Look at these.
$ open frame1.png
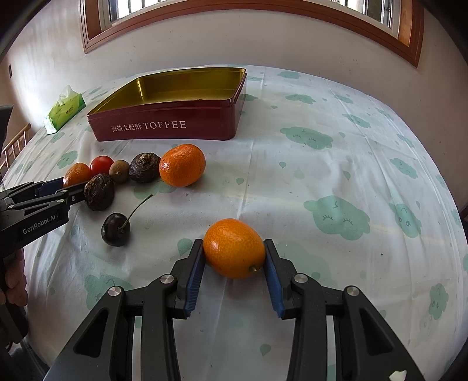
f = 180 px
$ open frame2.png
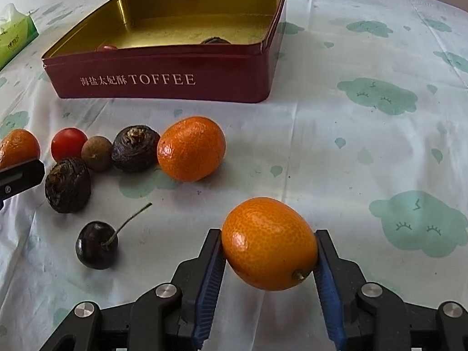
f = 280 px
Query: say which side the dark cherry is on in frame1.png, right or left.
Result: left
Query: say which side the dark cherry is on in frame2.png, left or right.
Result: left
